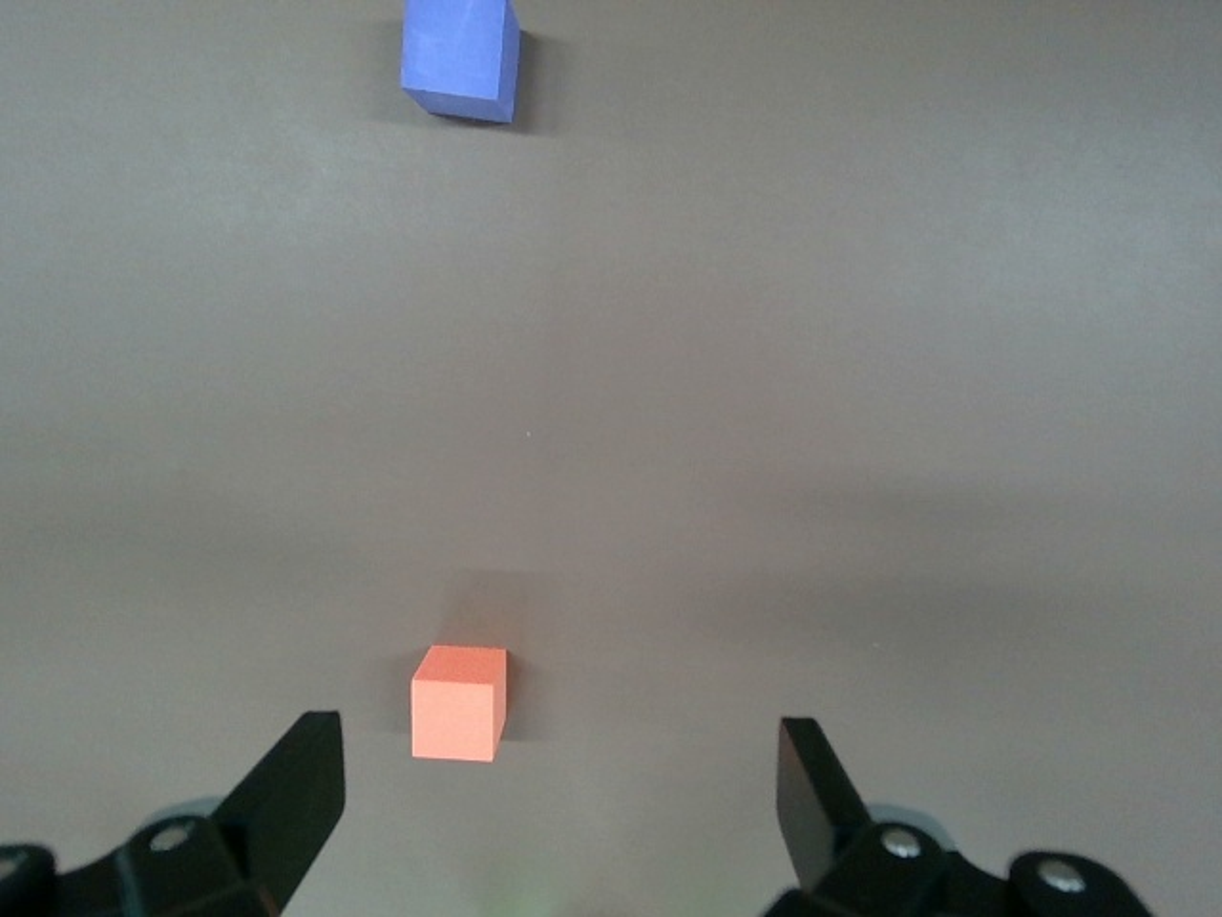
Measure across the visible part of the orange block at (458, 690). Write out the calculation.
Physical size ≈ 8.3 cm
Edges: (455, 760), (460, 647)
Apparent size = √((460 − 455)² + (760 − 647)²) = 113 px
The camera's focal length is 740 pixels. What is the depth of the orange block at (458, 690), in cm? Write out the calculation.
Distance = focal length × physical size / apparent size = 740 × 8.3 / 113 = 54.4 cm
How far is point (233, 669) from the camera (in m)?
0.592
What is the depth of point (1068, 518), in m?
0.560
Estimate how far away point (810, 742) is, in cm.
13.2
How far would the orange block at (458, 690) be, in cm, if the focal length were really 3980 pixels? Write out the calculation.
Distance = focal length × physical size / apparent size = 3980 × 8.3 / 113 = 292.3 cm
